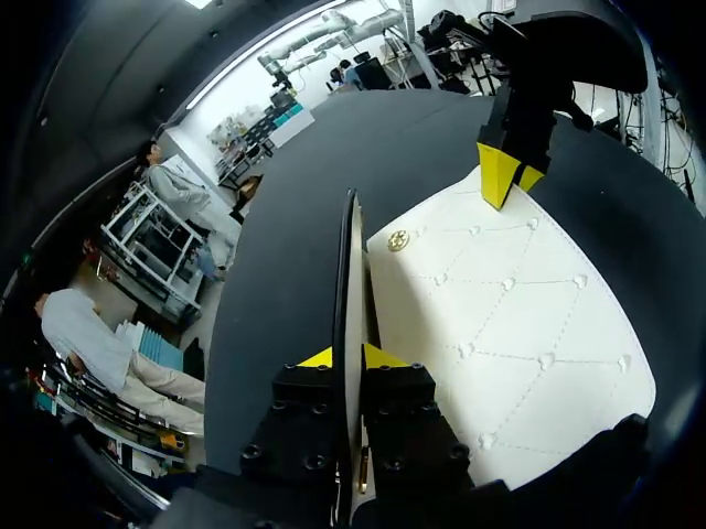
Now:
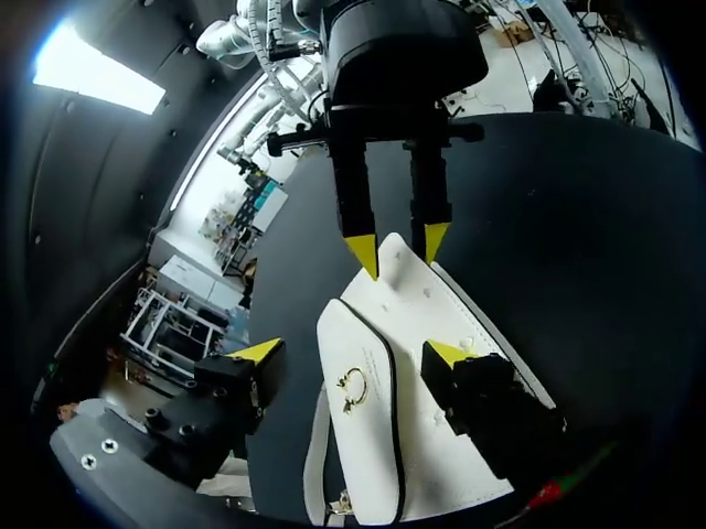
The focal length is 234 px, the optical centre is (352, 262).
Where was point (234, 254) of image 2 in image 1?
[236, 166]
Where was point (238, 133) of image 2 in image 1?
[288, 46]
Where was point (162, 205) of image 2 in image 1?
[180, 102]
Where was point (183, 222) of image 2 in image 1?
[195, 123]
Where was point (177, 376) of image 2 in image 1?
[147, 278]
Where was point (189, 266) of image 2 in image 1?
[188, 168]
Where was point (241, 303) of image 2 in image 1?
[230, 215]
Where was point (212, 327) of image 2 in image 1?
[193, 234]
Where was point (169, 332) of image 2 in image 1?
[150, 231]
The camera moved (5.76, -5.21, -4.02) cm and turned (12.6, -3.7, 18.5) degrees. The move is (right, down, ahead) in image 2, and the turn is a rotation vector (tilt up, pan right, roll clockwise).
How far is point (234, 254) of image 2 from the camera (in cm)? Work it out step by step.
Same point in image 1: (236, 166)
Lens distortion: too large to triangulate
Depth ≈ 495.0 cm
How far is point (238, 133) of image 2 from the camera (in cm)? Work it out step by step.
Same point in image 1: (288, 46)
Lens distortion: too large to triangulate
Depth ≈ 131.9 cm
